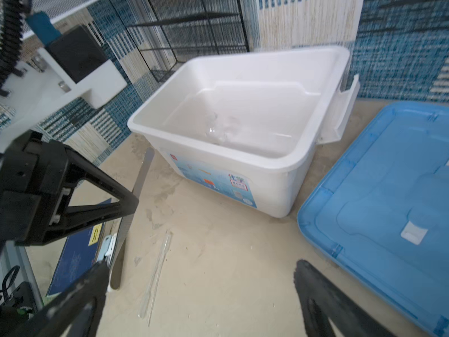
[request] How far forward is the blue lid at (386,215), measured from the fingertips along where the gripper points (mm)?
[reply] approximately 154 millimetres
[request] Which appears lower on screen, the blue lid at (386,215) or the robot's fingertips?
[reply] the robot's fingertips
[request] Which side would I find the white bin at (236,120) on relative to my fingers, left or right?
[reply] right
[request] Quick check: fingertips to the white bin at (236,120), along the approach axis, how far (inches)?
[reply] approximately 17.1 inches
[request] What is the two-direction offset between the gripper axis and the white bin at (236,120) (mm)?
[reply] 95 millimetres right, 41 millimetres down
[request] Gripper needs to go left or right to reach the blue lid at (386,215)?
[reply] right
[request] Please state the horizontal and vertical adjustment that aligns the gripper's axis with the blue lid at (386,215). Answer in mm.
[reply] 273 millimetres right, 99 millimetres down
